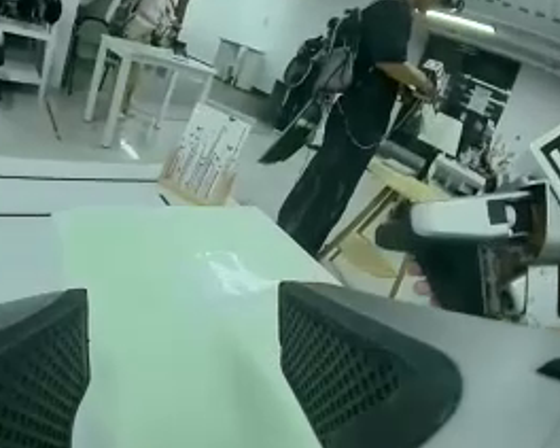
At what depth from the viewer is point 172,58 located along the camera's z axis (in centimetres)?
196.0

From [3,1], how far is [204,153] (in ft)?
8.82

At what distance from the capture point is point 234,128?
0.44 m

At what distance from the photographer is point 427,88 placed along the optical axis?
128.2 centimetres

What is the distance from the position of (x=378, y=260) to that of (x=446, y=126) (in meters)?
0.81

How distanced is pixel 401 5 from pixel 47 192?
1.52 m

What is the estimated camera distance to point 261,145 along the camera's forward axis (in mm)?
3743

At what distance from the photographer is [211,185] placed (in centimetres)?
44.7

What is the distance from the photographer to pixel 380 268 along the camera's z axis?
192.5cm

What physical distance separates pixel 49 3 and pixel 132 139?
4.539 feet

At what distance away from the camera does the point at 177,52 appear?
2.12 metres

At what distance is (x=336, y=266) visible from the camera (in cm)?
216.5

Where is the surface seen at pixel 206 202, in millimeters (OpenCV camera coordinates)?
(-102, -28, 451)

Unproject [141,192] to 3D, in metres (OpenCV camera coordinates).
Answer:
(-0.188, -0.038, 0.411)

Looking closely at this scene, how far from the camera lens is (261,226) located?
0.36 m

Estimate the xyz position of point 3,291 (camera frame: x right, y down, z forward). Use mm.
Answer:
(-214, 71, 202)
